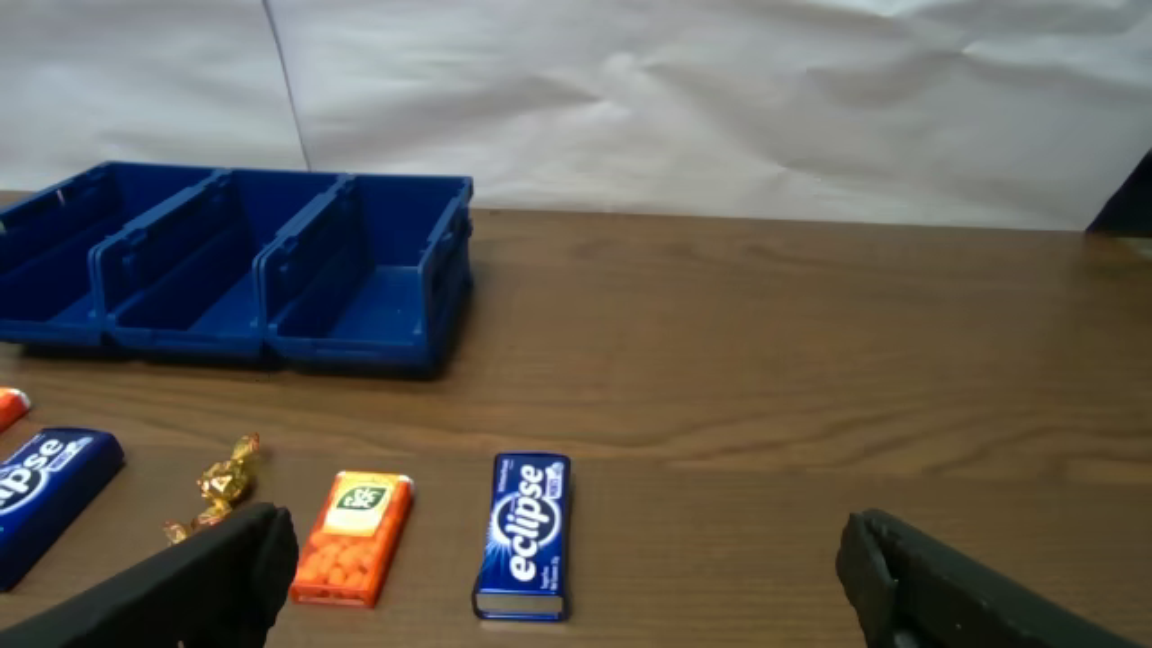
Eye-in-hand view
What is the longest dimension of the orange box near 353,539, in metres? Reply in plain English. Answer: 0.061 m or so.
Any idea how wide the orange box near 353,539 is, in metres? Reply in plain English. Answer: roughly 0.039 m
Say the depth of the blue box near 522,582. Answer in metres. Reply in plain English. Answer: The blue box near 522,582 sits about 0.243 m away.
